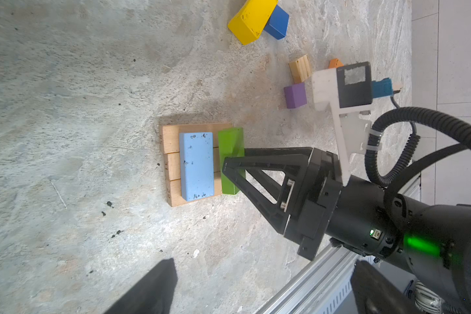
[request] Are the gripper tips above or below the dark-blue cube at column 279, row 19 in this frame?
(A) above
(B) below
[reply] (B) below
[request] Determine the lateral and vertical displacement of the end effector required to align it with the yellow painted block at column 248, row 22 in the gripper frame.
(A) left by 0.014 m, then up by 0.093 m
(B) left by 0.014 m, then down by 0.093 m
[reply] (A) left by 0.014 m, then up by 0.093 m
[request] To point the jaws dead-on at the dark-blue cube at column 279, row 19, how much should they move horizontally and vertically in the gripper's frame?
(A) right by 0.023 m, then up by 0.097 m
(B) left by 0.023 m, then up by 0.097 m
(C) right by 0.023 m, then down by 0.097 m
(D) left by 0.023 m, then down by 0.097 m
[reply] (A) right by 0.023 m, then up by 0.097 m
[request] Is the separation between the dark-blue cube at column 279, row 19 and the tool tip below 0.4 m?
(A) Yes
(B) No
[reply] (A) Yes
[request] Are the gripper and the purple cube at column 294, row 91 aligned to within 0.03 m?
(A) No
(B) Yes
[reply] (A) No
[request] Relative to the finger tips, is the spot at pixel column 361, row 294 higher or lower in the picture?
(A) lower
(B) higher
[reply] (A) lower
